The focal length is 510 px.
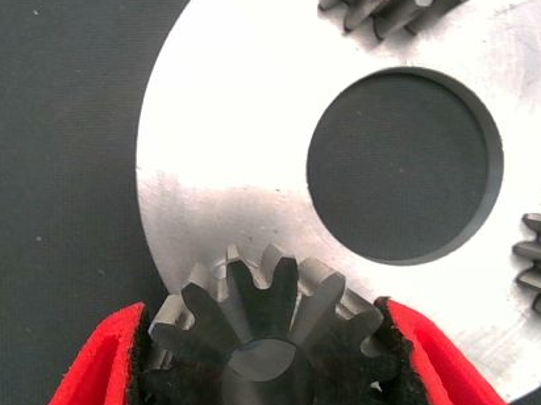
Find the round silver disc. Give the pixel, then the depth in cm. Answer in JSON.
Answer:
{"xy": [225, 129], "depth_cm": 12.8}

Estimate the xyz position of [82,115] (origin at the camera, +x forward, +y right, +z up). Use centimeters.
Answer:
(13.0, -5.0, 2.3)

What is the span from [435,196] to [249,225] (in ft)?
0.17

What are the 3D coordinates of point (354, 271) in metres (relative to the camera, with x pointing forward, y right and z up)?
(0.134, 0.021, -0.018)

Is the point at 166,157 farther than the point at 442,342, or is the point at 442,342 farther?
the point at 166,157

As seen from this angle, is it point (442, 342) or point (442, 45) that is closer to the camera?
point (442, 342)

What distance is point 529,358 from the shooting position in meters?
0.14

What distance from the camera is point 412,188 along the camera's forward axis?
0.14 metres

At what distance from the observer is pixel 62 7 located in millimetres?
128

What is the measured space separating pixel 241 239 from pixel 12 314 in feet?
0.22

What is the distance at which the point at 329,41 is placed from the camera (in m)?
0.13

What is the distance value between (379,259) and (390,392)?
5.5 centimetres

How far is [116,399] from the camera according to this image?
0.07m

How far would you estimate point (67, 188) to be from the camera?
0.13 m

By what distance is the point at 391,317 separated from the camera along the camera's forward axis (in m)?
0.09

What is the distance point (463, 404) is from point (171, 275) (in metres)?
0.07

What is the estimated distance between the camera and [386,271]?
13.5cm
